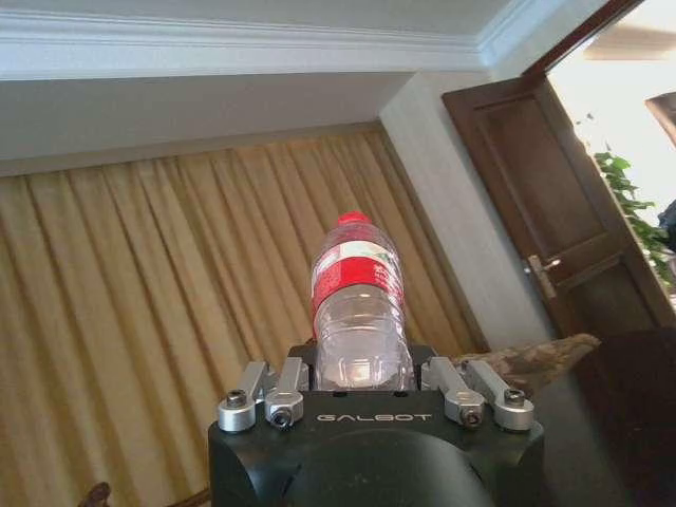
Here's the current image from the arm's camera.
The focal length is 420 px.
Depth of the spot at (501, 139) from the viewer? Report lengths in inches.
92.1

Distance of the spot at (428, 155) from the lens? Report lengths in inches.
100.1

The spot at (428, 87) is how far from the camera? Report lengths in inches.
97.1

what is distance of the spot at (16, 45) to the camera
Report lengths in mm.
1439

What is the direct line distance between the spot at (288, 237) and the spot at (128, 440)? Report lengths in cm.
138.8

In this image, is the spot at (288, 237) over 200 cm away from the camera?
Yep.

